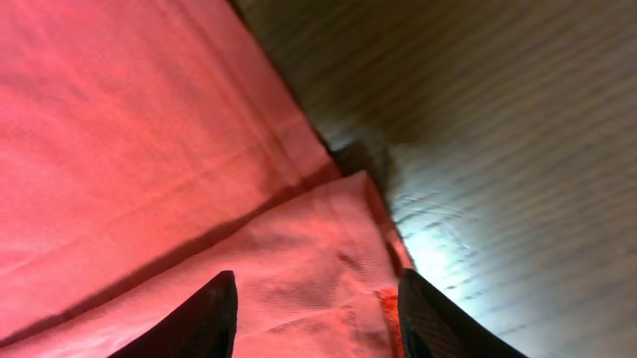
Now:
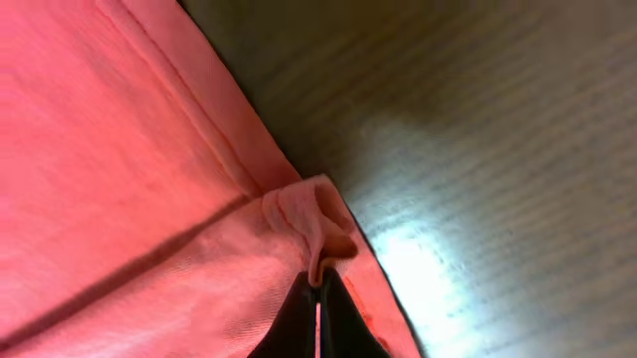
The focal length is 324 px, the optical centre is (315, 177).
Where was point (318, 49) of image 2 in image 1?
[357, 58]
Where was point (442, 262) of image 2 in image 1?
[463, 248]
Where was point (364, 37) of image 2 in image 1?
[397, 48]
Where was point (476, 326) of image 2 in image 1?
[492, 309]
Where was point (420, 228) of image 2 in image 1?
[444, 217]
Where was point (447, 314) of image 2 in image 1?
[466, 297]
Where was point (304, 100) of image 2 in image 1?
[342, 103]
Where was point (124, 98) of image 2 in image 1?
[186, 101]
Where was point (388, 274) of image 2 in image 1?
[413, 259]
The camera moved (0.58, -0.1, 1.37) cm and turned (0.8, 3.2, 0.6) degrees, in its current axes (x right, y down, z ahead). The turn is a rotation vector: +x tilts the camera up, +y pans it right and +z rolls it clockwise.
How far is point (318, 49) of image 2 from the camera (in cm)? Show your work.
Same point in image 1: (357, 58)
Lens distortion: small
With the camera's turn undone = (357, 58) rotated by (-0.8, -3.2, -0.6) degrees = (337, 63)
Parallax in x = 337 - 318 = 19 px
Pixels from centre = 337 - 315 = 22 px
Depth = (focal length * move right - pixels from centre * move ahead) / parallax = (324 * 0.58 - 22 * 1.37) / 19 = (187.92 - 30.14) / 19 = 157.78 / 19 = 8.3 cm
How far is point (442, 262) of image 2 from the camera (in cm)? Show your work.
Same point in image 1: (463, 248)
Lens distortion: small
With the camera's turn undone = (463, 248) rotated by (-0.8, -3.2, -0.6) degrees = (443, 250)
Parallax in y = 250 - 262 = -12 px
Pixels from centre = 250 - 177 = 73 px
Depth = (focal length * move down - pixels from centre * move ahead) / parallax = (324 * (-0.1) - 73 * 1.37) / (-12) = (-32.4 - 100.01) / (-12) = -132.41 / (-12) = 11.0 cm
